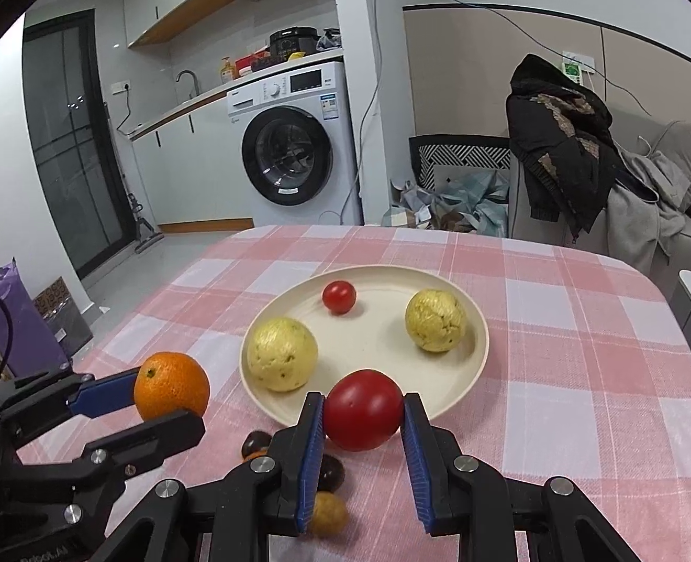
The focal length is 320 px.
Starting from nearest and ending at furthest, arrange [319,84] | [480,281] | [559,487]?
[559,487] → [480,281] → [319,84]

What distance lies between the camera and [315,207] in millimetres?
1659

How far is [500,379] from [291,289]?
0.209m

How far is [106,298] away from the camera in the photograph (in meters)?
1.657

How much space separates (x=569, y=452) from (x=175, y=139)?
250.1 cm

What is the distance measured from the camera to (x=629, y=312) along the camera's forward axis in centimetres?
24.4

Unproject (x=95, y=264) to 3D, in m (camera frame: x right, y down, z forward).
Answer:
(-1.972, -0.208, 1.964)

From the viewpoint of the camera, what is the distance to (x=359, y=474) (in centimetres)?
17.1

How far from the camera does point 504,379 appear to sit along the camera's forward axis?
214 millimetres

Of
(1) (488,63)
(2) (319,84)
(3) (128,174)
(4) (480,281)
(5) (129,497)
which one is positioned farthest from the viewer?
(3) (128,174)

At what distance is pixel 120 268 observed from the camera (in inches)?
80.16

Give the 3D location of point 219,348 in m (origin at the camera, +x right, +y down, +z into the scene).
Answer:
(-0.126, 0.064, 0.297)

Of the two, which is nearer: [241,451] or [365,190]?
[241,451]

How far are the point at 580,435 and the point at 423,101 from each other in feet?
8.013

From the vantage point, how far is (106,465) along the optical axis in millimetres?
73

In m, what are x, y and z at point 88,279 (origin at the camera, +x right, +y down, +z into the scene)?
(-1.980, -0.091, 1.887)

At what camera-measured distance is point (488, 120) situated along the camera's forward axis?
1.922 metres

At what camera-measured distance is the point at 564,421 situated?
170 mm

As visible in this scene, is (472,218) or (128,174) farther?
(128,174)

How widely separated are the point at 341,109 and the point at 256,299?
1.308 m

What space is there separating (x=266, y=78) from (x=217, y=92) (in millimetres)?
426

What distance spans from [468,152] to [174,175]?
2042 millimetres

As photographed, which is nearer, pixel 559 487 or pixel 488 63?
pixel 559 487
